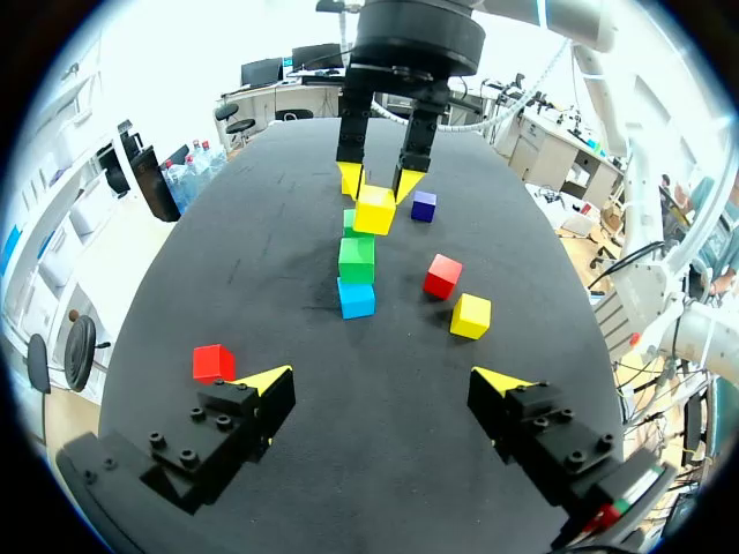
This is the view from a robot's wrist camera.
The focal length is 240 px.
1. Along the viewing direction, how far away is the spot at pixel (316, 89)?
220.3 centimetres.
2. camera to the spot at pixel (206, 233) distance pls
29.6 centimetres.
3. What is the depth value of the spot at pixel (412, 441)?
16.8 centimetres.
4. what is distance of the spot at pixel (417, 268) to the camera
27.9 centimetres.
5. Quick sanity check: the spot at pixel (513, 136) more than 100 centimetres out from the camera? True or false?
True.
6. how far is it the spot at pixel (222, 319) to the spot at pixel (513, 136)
244.5 centimetres.
